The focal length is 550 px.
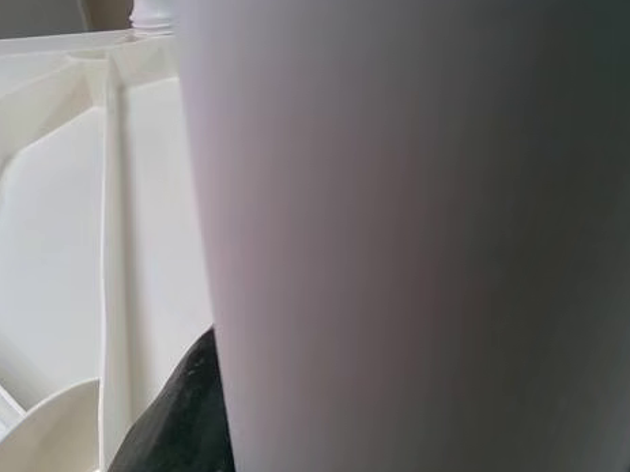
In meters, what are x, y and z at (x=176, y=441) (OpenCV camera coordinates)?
(-0.015, 0.022, 0.059)

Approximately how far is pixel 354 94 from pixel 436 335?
0.02m

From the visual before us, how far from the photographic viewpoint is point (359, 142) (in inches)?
1.69

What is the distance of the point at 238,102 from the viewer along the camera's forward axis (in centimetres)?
4.7

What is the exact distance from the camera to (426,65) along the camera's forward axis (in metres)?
0.04

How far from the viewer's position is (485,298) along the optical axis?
0.154ft

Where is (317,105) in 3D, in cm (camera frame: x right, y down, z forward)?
(0.0, -1.0, 4.3)

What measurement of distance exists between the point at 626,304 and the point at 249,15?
4.1 cm

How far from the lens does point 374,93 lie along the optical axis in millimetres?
41

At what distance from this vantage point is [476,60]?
40 millimetres

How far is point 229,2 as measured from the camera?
4.3 centimetres

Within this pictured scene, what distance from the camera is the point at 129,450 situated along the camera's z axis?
6.1 centimetres

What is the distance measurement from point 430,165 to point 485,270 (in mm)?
10

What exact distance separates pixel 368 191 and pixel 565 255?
18 mm

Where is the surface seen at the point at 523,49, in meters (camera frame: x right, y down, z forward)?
(0.015, -0.013, 0.039)

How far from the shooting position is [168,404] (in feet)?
0.21

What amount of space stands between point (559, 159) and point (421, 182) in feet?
0.04
